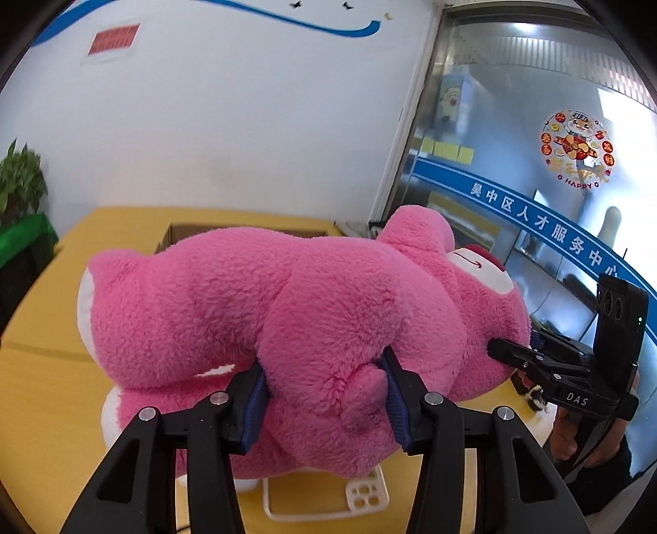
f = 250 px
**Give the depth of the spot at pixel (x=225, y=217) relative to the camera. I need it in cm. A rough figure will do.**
about 89 centimetres

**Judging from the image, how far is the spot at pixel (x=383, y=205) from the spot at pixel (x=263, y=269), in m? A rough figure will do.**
about 1.26 metres

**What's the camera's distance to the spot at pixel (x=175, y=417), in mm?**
about 67 millimetres

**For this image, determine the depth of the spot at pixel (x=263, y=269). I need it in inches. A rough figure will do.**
about 4 inches

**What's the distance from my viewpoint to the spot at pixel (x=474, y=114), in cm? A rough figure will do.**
about 79 centimetres

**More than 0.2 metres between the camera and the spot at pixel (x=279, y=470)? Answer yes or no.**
no

